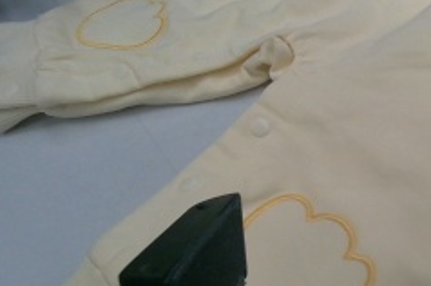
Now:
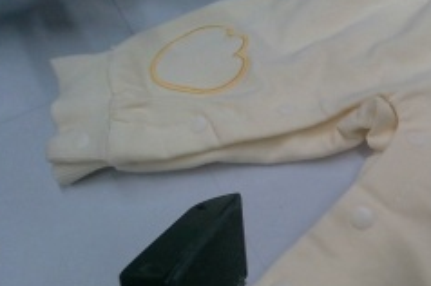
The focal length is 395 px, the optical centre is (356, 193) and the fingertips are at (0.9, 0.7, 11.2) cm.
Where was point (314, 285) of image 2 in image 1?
[219, 179]
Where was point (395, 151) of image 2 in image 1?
[290, 77]
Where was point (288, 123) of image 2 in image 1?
[201, 65]
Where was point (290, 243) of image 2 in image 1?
[200, 151]
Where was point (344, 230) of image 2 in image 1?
[246, 138]
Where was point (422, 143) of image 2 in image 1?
[314, 71]
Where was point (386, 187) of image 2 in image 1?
[281, 103]
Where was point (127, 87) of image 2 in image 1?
[53, 44]
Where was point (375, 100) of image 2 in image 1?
[274, 39]
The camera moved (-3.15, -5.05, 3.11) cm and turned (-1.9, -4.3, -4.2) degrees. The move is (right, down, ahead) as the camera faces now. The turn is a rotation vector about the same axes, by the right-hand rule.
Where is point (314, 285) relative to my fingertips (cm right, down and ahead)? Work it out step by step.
In image 1: (219, 179)
Lens distortion: small
Without the rotation = (219, 179) rotated by (1.9, 4.3, 4.2) degrees = (253, 158)
Disparity in y = 158 − 285 = -127 px
Pixels from centre = 158 − 193 = -35 px
Depth = (focal length × move down − pixels from centre × move ahead) / disparity = (395 × (-5.05) − (-35) × 3.11) / (-127) = (-1994.75 − (-108.85)) / (-127) = -1885.9 / (-127) = 14.8 cm
Right of the camera = (x − centre x) × depth / focal length = (314 − 356) × 14.8 / 395 = -1.6 cm
Down from the camera = (y − centre y) × depth / focal length = (285 − 193) × 14.8 / 395 = 3.4 cm
From the fingertips = (right, down, depth) − fingertips = (-1.6, 3.4, 14.8) − (0.9, 0.7, 11.2) = (-2.5, 2.7, 3.6) cm
Is that point where the fingertips would close? no
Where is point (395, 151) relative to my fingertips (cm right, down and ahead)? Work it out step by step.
In image 1: (290, 77)
Lens distortion: small
Without the rotation = (290, 77) rotated by (1.9, 4.3, 4.2) degrees = (329, 60)
Disparity in y = 60 − 151 = -91 px
Pixels from centre = 60 − 193 = -133 px
Depth = (focal length × move down − pixels from centre × move ahead) / disparity = (395 × (-5.05) − (-133) × 3.11) / (-91) = (-1994.75 − (-413.63)) / (-91) = -1581.12 / (-91) = 17.4 cm
Right of the camera = (x − centre x) × depth / focal length = (395 − 356) × 17.4 / 395 = 1.7 cm
Down from the camera = (y − centre y) × depth / focal length = (151 − 193) × 17.4 / 395 = -1.9 cm
From the fingertips = (right, down, depth) − fingertips = (1.7, -1.9, 17.4) − (0.9, 0.7, 11.2) = (0.8, -2.6, 6.2) cm
Is that point where the fingertips would close? no
